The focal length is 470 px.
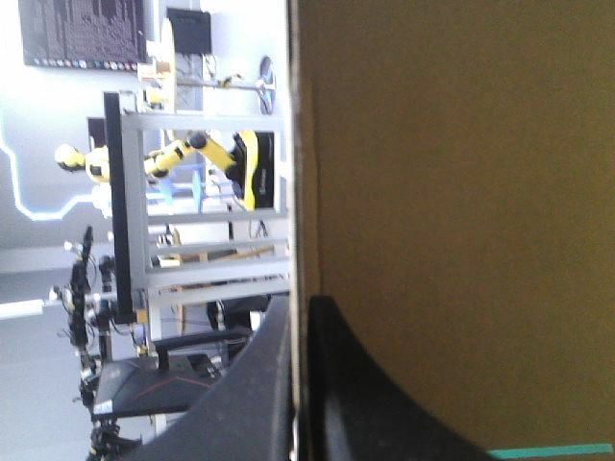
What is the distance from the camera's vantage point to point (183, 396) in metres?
1.208

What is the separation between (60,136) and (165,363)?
13.382 ft

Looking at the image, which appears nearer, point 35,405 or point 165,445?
point 165,445

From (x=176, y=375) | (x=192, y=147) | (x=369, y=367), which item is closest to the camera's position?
(x=369, y=367)

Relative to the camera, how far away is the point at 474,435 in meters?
0.163

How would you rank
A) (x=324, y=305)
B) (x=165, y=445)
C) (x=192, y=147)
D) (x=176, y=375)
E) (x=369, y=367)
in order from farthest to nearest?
(x=192, y=147) > (x=176, y=375) > (x=324, y=305) > (x=369, y=367) > (x=165, y=445)

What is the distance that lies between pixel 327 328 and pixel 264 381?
0.073ft

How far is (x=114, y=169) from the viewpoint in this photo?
1.505 metres

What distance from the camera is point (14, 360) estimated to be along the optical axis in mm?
3552

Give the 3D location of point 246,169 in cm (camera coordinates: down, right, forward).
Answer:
(-21.8, -33.2, 275.9)

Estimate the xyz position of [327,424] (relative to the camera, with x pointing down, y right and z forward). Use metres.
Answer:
(0.032, 0.003, 0.071)

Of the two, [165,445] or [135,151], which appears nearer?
[165,445]

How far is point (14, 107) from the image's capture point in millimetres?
4554

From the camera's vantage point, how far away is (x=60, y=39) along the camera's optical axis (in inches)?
180.65

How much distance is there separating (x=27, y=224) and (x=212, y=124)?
3.884 m

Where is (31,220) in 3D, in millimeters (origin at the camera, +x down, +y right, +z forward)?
(135, -2698, 4755)

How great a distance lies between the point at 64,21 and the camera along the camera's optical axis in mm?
4570

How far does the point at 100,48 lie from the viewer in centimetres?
472.5

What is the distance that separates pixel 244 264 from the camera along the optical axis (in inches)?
67.18

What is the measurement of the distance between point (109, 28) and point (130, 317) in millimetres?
4000
